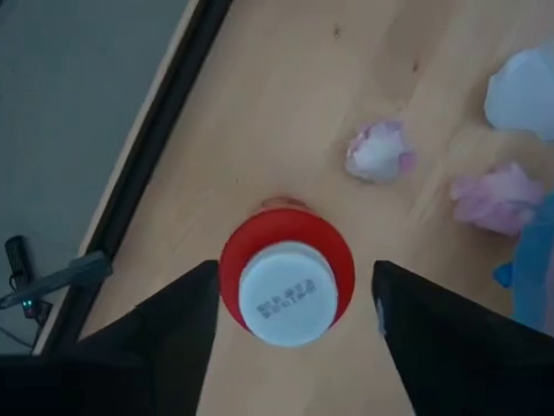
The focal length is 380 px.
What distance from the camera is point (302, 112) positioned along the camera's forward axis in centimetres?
31.5

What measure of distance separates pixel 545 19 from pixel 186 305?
37.0 cm

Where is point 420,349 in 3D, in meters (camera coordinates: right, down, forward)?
(0.031, 0.031, 0.082)

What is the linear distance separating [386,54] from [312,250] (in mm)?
226

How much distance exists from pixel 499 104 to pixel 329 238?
0.726ft

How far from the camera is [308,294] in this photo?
142mm

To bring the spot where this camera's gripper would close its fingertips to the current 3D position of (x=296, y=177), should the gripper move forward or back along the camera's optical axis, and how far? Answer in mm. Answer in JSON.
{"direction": "forward", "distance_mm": 209}

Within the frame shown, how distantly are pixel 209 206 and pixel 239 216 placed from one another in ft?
0.090

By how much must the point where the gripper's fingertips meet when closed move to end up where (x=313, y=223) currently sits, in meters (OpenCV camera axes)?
(0.009, -0.013, 0.061)

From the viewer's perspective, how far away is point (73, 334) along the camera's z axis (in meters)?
0.326

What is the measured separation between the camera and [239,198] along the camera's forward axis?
12.65 inches

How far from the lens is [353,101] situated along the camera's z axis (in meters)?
0.313

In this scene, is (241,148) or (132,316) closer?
(132,316)

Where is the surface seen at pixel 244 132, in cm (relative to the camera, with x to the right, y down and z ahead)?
(-2.8, -6.4, 31.7)

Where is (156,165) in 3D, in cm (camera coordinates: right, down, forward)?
(-10.4, -3.6, 32.0)

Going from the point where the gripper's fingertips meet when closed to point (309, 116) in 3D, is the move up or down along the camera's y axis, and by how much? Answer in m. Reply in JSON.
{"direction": "up", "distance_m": 0.097}

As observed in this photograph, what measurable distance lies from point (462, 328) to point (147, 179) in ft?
0.957

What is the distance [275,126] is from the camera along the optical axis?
31.6 centimetres

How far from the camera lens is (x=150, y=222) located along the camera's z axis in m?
0.324

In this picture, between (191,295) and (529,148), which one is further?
(529,148)

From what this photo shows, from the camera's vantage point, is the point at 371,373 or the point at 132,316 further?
the point at 371,373

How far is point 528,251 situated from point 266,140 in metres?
0.205

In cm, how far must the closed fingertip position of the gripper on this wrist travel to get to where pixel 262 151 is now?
22.0

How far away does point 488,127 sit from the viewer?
12.27 inches

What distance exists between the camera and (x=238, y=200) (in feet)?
1.055
